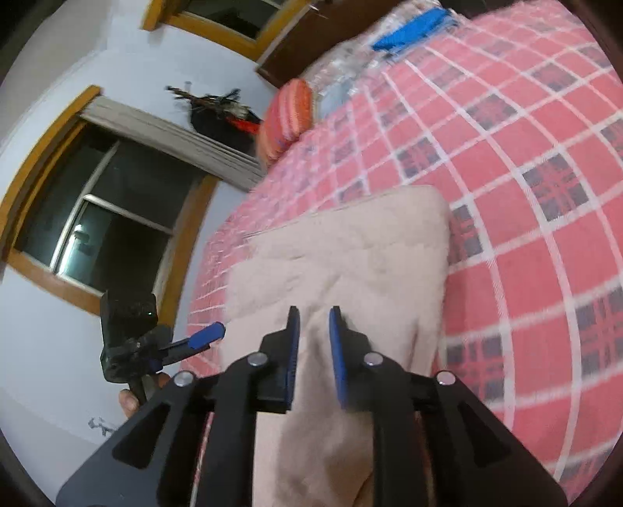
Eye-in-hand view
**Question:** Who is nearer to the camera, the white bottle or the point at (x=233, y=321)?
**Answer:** Not in the image.

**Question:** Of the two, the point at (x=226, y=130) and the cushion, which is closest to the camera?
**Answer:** The cushion.

